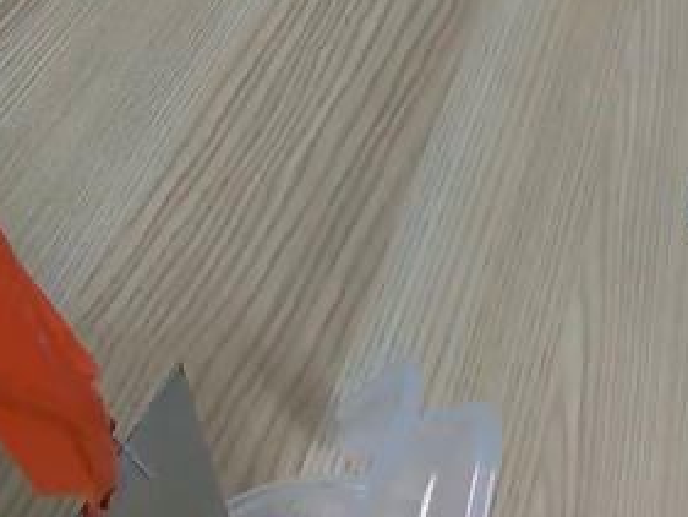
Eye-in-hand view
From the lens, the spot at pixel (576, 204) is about 387 millimetres away.
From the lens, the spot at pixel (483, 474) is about 314 millimetres away.
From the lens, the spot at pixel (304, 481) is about 290 millimetres away.
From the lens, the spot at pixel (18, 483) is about 259 millimetres away.
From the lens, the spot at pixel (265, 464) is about 287 millimetres away.
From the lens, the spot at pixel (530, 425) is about 330 millimetres away.
